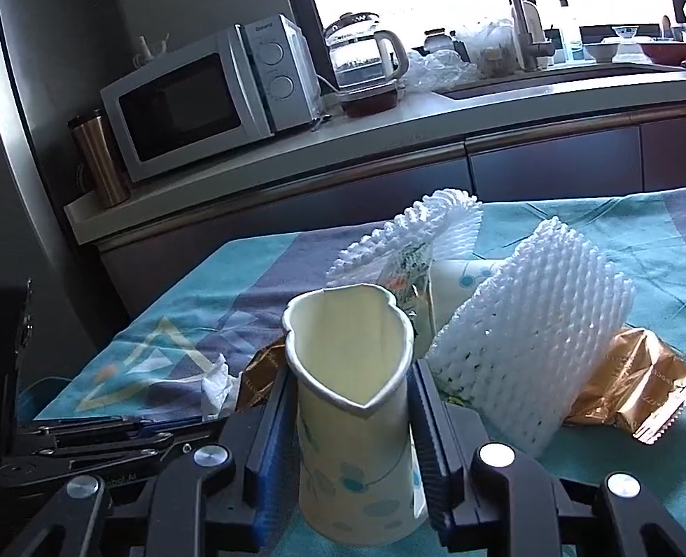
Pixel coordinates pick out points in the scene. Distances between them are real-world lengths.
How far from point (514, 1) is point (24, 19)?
1.205 meters

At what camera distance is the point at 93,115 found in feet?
2.308

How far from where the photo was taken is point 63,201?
0.734m

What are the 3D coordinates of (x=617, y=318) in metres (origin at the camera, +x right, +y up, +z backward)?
(0.134, -0.020, -0.179)

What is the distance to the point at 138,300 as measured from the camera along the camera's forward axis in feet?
2.671

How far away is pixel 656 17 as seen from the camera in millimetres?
1017

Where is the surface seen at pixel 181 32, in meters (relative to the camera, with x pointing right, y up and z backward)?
(-0.472, 0.712, -1.040)

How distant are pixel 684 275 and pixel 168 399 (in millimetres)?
408

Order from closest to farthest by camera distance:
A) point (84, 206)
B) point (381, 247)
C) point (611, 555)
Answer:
point (611, 555), point (381, 247), point (84, 206)

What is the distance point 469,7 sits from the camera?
110.1 cm

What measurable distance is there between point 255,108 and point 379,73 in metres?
0.373

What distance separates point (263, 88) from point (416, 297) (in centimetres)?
71.8

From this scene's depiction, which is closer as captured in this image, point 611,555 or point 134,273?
point 611,555

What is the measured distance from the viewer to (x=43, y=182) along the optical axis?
68.1 centimetres

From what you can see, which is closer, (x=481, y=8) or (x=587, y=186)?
(x=587, y=186)

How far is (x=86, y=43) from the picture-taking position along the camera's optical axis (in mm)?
836

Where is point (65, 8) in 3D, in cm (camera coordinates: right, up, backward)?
(-68.8, 66.0, -73.8)

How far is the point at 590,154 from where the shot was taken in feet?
2.062

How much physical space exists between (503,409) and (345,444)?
90 millimetres

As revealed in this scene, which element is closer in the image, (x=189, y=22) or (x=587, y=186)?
(x=587, y=186)

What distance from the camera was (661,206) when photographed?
335mm

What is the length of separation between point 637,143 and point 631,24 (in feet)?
2.904

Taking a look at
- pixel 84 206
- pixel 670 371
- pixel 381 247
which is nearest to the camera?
pixel 670 371
